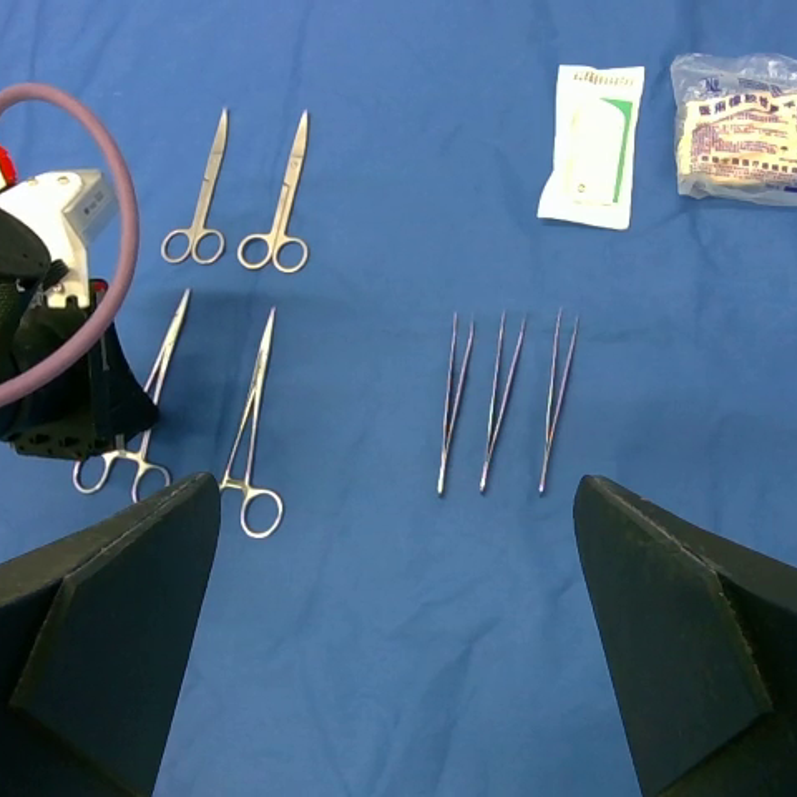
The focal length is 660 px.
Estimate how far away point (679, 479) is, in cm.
38.1
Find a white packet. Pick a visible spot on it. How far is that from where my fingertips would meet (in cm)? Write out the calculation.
Where the fingertips would meet: at (383, 479), depth ≈ 14.9 cm
White packet: at (596, 100), depth ≈ 45.9 cm
Ahead = object depth - fingertip depth = 45.9 - 14.9 = 31.0 cm
Right of the fingertips ≈ 14.4 cm
Down from the fingertips ≈ -22.8 cm
Total distance = sqrt(ahead^2 + right^2 + down^2) = sqrt(31.0^2 + 14.4^2 + (-22.8)^2) = 41.1 cm
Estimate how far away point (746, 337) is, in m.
0.396
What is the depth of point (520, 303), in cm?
43.0
